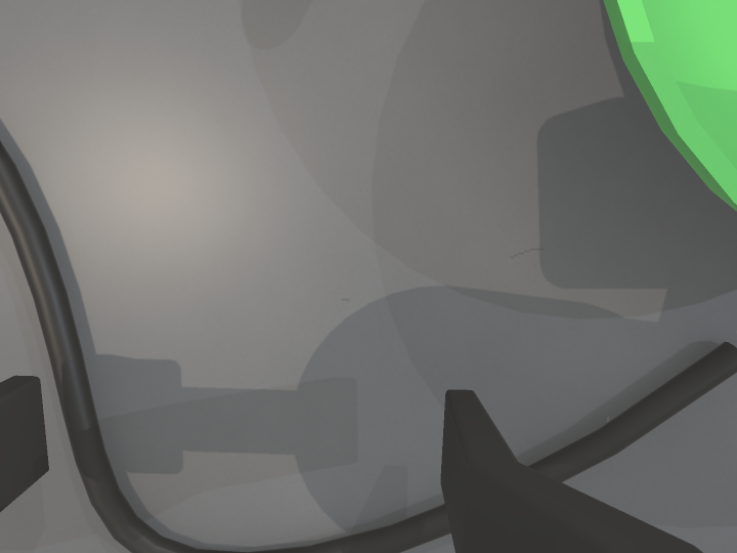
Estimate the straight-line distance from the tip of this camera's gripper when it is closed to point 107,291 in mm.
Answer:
45

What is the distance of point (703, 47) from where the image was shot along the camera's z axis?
98 millimetres

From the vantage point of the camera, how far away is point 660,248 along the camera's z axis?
0.111 m

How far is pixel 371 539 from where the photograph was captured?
0.117 meters

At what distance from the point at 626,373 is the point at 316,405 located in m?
0.072

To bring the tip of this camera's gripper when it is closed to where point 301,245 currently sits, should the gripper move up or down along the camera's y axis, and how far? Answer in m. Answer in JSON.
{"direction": "up", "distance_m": 0.038}

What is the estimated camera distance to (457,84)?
0.347 feet

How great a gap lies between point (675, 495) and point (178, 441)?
0.119m

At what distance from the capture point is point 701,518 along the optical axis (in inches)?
4.76

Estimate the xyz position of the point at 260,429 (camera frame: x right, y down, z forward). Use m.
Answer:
(-0.025, 0.036, 0.118)

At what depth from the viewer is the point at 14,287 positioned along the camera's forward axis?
0.114 m

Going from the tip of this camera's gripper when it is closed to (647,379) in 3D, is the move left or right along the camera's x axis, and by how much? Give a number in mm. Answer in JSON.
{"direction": "right", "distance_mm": 89}

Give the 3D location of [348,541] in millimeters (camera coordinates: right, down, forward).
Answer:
(-5, 62, 118)

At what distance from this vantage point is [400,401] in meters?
0.117

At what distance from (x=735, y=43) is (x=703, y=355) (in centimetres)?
6.5

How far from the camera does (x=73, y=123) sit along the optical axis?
108 millimetres

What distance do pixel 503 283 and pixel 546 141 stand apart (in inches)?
1.24

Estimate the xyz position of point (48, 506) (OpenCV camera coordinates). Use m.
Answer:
(-0.078, 0.056, 0.122)

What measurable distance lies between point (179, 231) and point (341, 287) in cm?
3.8

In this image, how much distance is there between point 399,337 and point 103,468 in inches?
2.93

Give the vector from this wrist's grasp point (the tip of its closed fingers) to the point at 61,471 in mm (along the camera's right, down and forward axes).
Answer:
(-48, 16, 19)

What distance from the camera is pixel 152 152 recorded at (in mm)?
109
